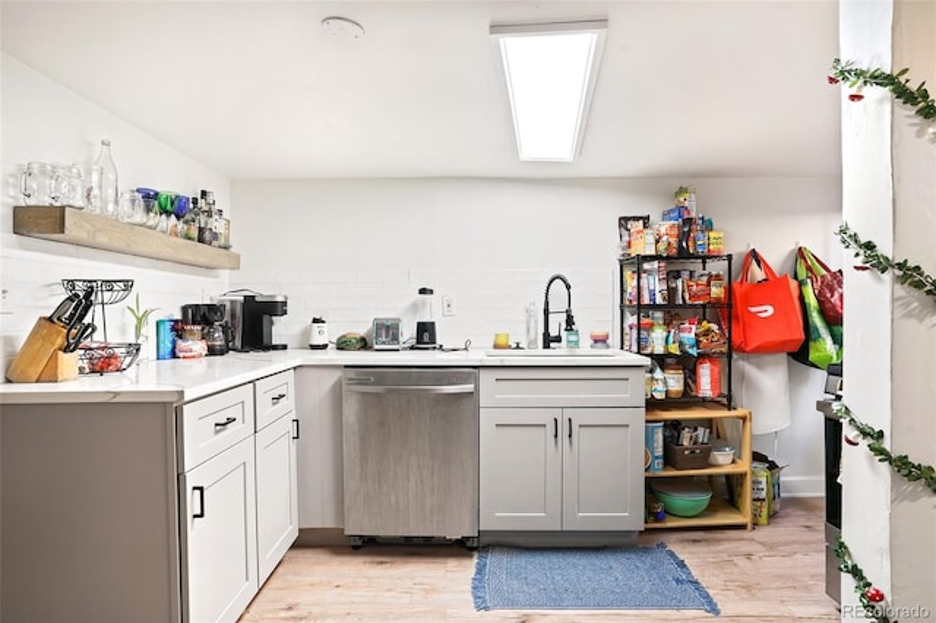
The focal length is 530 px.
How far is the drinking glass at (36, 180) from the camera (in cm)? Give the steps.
Opposite edges: (36, 162), (36, 205)
Physical size ~ 14.6 cm
Size in the image = 205 - 162 = 43 px
Depth = focal length * physical size / size in the image = 530 * 14.6 / 43 = 180.0 cm
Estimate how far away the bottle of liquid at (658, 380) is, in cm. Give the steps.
Opposite edges: (656, 362), (657, 399)
Physical size ~ 20.4 cm
Size in the image = sqrt((657 - 656)**2 + (399 - 362)**2) = 37 px
Depth = focal length * physical size / size in the image = 530 * 20.4 / 37 = 292.2 cm
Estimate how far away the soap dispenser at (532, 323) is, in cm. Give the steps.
Opposite edges: (531, 302), (532, 349)
Physical size ~ 27.9 cm
Size in the image = sqrt((532 - 531)**2 + (349 - 302)**2) = 47 px
Depth = focal length * physical size / size in the image = 530 * 27.9 / 47 = 314.6 cm
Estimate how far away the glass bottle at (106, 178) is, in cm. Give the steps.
Opposite edges: (105, 138), (105, 215)
Physical size ~ 30.1 cm
Size in the image = 215 - 138 = 77 px
Depth = focal length * physical size / size in the image = 530 * 30.1 / 77 = 207.2 cm
